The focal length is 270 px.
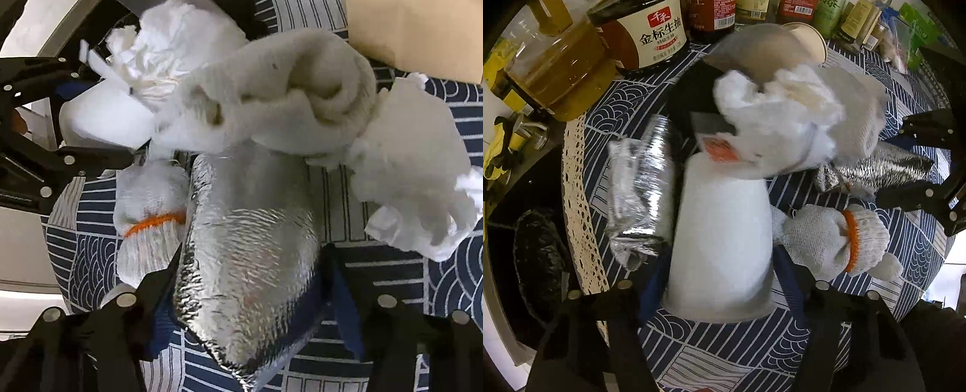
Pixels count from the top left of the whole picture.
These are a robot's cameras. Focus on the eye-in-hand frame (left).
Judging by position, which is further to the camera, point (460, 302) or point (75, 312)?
point (75, 312)

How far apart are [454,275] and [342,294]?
66mm

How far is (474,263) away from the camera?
0.089 meters

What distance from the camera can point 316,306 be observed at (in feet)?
0.317

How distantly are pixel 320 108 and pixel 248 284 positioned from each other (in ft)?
0.227

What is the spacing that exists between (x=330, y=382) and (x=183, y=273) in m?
0.097

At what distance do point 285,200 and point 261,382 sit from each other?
2.77 inches

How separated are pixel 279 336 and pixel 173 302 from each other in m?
0.039

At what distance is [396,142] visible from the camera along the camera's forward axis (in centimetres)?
9.2

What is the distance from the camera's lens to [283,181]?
106 mm

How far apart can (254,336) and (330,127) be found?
0.081 metres

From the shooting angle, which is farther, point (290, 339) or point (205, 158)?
point (205, 158)

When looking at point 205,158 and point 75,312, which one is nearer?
point 205,158

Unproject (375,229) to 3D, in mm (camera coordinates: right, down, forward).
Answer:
(61, 16, 110)

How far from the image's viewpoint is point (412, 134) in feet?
0.297

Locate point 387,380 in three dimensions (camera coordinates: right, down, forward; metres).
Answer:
(0.033, 0.044, 0.045)

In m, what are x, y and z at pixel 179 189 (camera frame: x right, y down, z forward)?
(-0.037, -0.004, 0.160)

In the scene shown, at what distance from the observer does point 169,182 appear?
16.2cm

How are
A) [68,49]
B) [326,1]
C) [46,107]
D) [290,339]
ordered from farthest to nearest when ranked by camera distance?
[68,49] → [46,107] → [326,1] → [290,339]

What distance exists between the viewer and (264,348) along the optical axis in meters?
0.079

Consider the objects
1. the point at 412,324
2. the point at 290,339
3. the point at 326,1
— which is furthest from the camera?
the point at 326,1

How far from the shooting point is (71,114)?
15.6 cm
